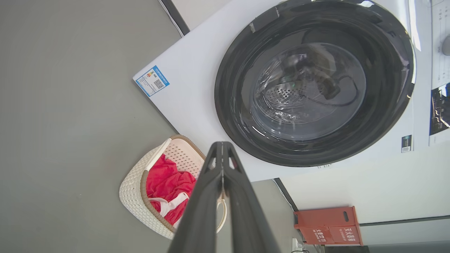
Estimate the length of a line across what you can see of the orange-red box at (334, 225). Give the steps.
Physical size ~ 47.5 cm
Edges: (294, 225), (359, 225)
Size in the image = 359 - 294 = 65 px
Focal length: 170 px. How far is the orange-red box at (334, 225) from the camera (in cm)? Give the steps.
Depth = focal length * physical size / size in the image = 170 * 47.5 / 65 = 124.2 cm
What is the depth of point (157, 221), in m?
0.41
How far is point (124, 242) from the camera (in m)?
0.44
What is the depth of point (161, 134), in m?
0.65
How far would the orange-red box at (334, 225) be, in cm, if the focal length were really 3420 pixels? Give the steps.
Depth = focal length * physical size / size in the image = 3420 * 47.5 / 65 = 2499.2 cm
